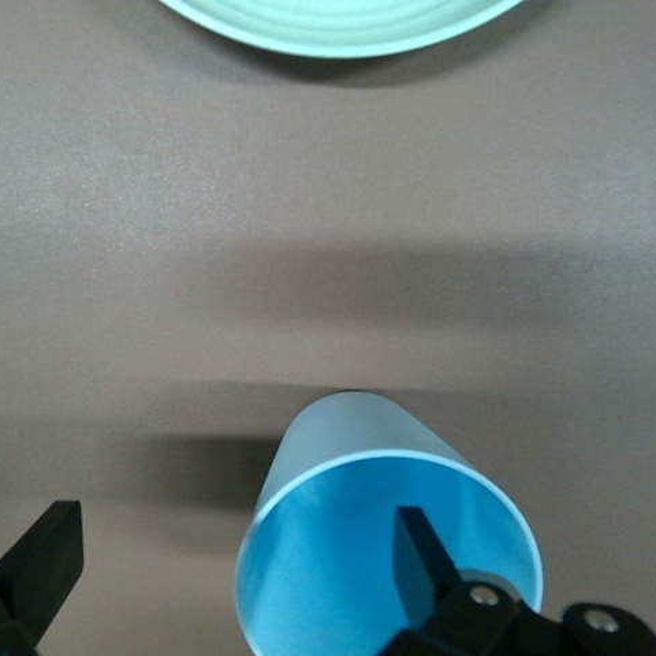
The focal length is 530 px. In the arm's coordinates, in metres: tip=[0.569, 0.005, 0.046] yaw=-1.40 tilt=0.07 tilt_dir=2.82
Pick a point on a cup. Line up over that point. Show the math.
Cup: at (315, 586)
Spot straight below the gripper: (238, 534)
Offset right in the picture ≈ 0.024 m
Offset up in the picture ≈ -0.021 m
Picture right, in the arm's axes = (cos(yaw), sin(yaw)) = (cos(-1.40), sin(-1.40)) = (0.170, -0.985)
Picture up, in the arm's axes = (-sin(yaw), cos(yaw)) = (0.985, 0.170)
Move = offset right * picture right + offset up * picture up = 0.024 * (0.170, -0.985) + (-0.021) * (0.985, 0.170) = (-0.017, -0.027) m
Target = tip + move = (0.569, 0.005) + (-0.017, -0.027) = (0.552, -0.022) m
Distance to move = sqrt((-0.017)^2 + (-0.027)^2) = 0.032 m
Lined up before the move (within 0.02 m)? 0.032 >= 0.02, so no
